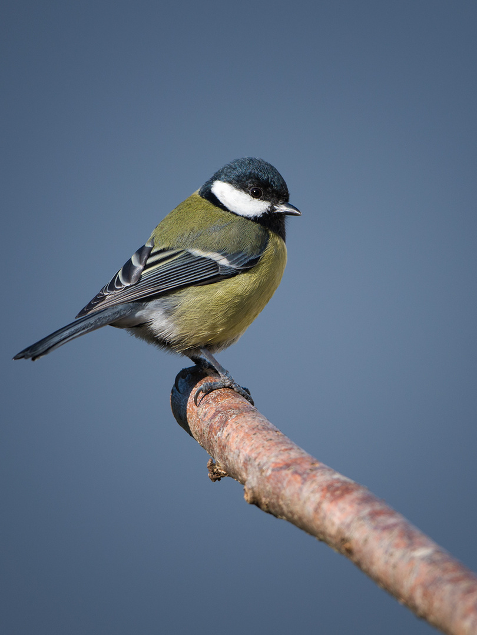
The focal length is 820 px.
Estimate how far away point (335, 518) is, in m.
0.211
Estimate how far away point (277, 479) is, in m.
0.229
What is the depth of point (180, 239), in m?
0.331
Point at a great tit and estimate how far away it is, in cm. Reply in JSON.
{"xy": [199, 271], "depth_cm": 32.0}
